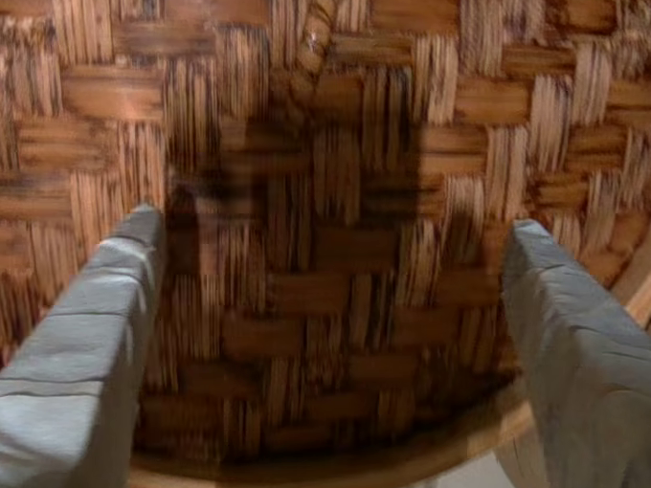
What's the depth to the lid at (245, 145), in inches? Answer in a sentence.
Along the camera's viewing axis, the lid at (245, 145) is 6.4 inches out.
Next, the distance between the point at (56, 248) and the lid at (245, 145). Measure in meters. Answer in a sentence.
The real-world distance between the point at (56, 248) and the lid at (245, 145) is approximately 0.058 meters.
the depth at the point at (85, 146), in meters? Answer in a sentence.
Looking through the camera, the point at (85, 146) is about 0.155 meters away.
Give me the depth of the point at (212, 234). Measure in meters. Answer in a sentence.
The distance from the camera to the point at (212, 234) is 0.167 meters.
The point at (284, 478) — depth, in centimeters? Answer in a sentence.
The point at (284, 478) has a depth from the camera of 18.9 centimeters.
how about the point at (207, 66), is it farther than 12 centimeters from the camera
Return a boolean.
True
